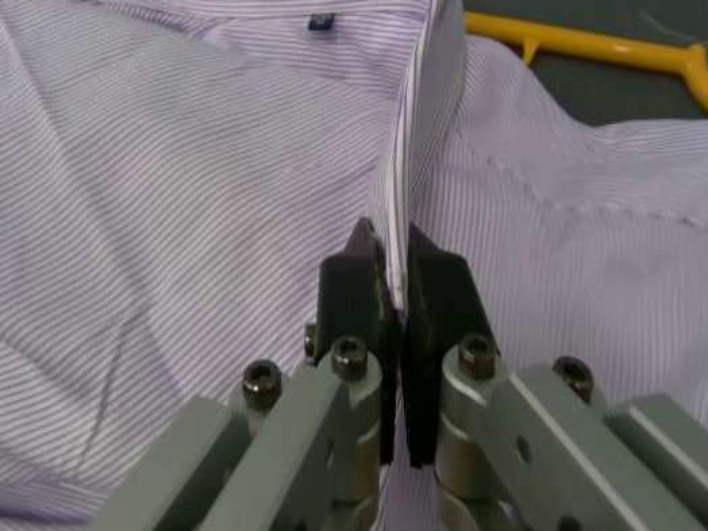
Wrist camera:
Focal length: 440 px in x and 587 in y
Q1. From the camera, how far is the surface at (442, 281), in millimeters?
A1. 110 mm

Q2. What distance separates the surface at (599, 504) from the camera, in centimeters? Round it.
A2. 6 cm

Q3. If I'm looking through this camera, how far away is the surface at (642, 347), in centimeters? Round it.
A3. 16 cm

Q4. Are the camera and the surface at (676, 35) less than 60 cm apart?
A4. yep

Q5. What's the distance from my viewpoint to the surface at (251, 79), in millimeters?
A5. 196 mm

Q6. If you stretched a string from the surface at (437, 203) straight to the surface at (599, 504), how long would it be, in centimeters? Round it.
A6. 12 cm

